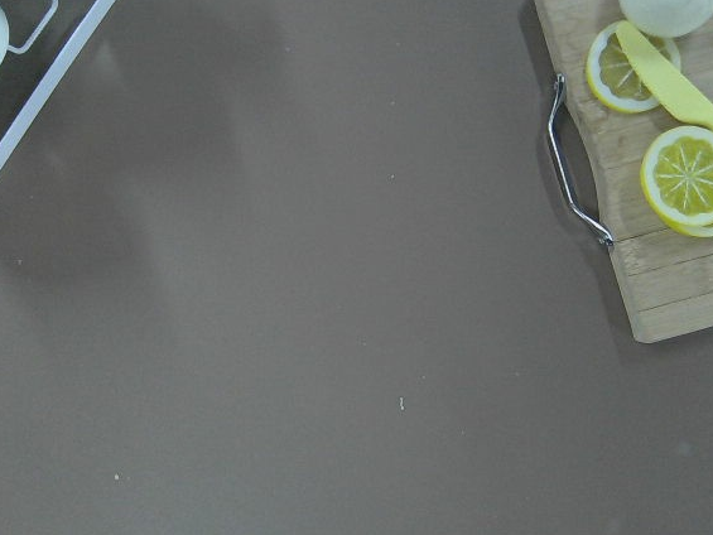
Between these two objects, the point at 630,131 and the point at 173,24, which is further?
the point at 173,24

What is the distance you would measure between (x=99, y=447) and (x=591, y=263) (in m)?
0.335

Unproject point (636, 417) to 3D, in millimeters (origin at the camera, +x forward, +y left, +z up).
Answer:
(368, -175, -94)

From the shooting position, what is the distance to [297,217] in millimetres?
380

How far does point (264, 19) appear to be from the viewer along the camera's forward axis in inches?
15.26

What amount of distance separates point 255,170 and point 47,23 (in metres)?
0.173

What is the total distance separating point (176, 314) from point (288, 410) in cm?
9.5

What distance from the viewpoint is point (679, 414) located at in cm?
36.8

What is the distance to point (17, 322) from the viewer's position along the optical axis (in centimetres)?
38.2

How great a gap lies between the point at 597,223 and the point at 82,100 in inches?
13.51

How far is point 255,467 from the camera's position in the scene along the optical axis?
1.225ft

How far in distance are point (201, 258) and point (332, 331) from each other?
0.098 m

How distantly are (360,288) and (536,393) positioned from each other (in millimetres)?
129

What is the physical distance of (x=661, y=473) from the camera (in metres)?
0.366

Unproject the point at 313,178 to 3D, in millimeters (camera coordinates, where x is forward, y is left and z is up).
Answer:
(381, 28, 58)

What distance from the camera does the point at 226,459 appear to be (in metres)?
0.374

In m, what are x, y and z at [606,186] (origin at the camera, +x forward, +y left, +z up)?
(0.360, -0.153, 0.050)

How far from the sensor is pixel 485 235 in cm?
37.6

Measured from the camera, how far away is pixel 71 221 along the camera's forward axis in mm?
384
